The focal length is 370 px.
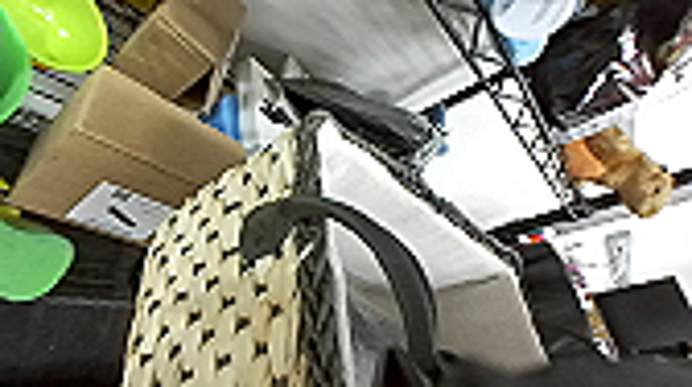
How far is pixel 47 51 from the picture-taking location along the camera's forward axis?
0.439 meters

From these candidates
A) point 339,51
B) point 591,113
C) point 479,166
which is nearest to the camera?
point 591,113

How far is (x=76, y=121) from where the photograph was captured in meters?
0.296

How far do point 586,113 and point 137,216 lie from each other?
0.471 m

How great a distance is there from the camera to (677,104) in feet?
3.244

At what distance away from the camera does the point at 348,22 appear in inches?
27.51

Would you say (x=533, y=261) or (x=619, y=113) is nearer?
(x=619, y=113)

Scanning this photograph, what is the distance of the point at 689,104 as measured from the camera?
0.996m

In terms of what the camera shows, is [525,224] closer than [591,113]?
No

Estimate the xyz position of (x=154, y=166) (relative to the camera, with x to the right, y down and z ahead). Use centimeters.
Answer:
(-17.1, -3.4, 33.7)

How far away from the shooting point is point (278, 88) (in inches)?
24.10

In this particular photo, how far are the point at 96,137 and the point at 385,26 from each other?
1.890 feet

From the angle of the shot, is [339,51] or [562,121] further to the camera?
[339,51]

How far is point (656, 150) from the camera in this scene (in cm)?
119.2

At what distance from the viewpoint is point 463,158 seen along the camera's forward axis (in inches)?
48.98

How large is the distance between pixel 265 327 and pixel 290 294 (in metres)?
0.024

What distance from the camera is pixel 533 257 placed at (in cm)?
146.2

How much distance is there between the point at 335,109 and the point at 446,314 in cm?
35.0

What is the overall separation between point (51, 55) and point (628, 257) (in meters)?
3.129

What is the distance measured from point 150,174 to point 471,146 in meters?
1.035

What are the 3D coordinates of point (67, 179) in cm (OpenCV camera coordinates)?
(-24.4, -2.2, 32.8)

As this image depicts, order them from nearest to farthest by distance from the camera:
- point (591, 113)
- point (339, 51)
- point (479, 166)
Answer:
point (591, 113) < point (339, 51) < point (479, 166)

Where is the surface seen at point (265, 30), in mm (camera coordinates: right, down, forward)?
(-140, -320, 682)
